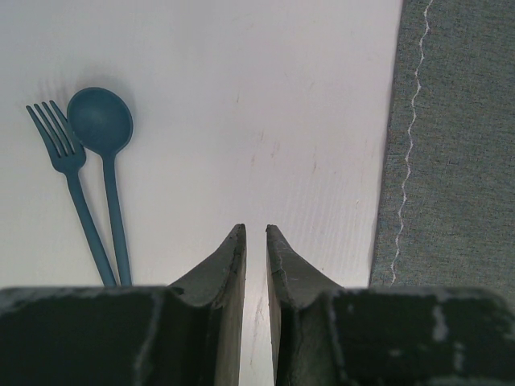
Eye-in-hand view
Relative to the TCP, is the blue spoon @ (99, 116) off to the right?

Nope

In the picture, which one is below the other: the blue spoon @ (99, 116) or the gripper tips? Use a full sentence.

In the picture, the gripper tips are below the blue spoon @ (99, 116).

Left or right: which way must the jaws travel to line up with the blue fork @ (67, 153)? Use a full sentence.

For alignment with the blue fork @ (67, 153), the direction of travel is left.

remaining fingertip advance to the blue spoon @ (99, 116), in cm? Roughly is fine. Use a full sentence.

Only counting the approach direction, the blue spoon @ (99, 116) is forward of the fingertip plane by 9 centimetres.

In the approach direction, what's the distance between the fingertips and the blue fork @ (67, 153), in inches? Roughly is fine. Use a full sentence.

The gripper's remaining advance to be level with the blue fork @ (67, 153) is 3 inches.

